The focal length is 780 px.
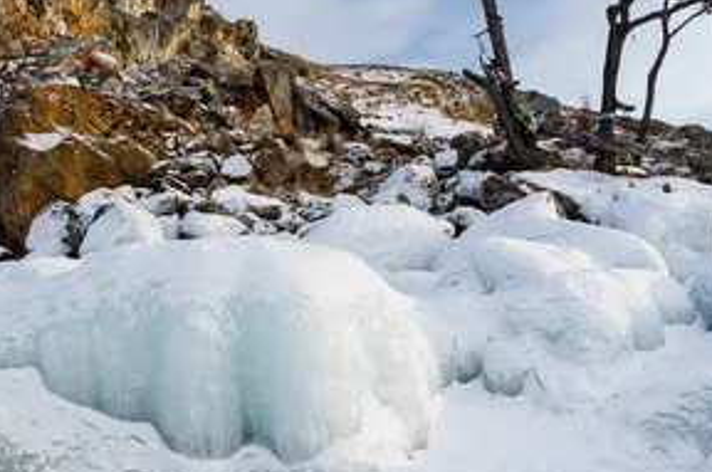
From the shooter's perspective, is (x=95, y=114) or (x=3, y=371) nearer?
(x=3, y=371)

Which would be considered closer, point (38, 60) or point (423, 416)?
point (423, 416)

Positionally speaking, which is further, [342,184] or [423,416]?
[342,184]

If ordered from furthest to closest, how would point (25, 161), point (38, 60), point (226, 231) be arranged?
1. point (38, 60)
2. point (25, 161)
3. point (226, 231)

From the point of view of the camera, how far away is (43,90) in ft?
42.9

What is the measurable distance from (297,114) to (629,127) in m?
12.7

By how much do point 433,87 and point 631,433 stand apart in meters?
36.4

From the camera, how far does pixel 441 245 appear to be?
7970 millimetres

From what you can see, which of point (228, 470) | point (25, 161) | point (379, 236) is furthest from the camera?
point (25, 161)

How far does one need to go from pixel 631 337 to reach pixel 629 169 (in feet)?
27.5

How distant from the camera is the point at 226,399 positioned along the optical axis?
404 centimetres

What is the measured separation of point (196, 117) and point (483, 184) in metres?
7.43

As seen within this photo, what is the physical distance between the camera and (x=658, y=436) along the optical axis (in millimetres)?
4764

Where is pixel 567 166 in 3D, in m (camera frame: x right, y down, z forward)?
(3.34, -1.12, 12.35)

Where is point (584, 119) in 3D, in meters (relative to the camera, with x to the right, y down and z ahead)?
(7.64, -3.93, 25.96)

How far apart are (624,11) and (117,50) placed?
18175mm

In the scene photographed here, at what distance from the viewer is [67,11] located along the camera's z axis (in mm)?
27123

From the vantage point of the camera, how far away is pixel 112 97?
46.9ft

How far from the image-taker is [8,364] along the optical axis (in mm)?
4427

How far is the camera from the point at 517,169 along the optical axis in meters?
12.4

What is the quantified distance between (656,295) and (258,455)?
11.0ft

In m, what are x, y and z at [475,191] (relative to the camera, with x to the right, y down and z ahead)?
(1.64, -0.63, 10.71)

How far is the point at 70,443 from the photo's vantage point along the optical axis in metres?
4.04
